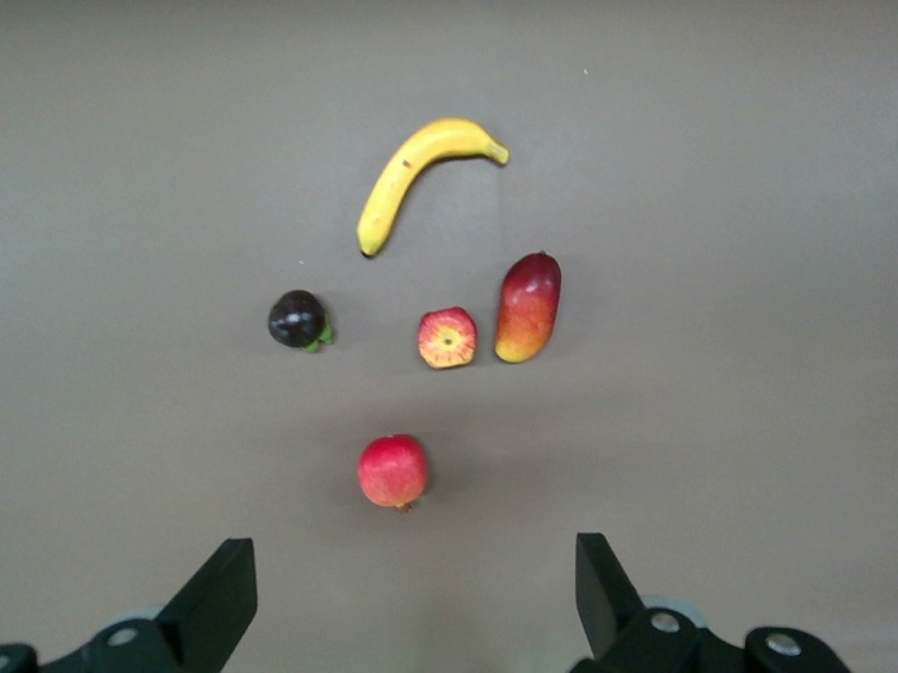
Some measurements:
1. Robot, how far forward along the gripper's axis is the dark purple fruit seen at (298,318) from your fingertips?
Approximately 0.409m.
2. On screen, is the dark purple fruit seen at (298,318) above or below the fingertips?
Above.
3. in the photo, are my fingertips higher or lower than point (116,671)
Higher.
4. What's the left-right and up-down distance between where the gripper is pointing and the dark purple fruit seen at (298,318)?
0.152m to the left, 0.051m up.
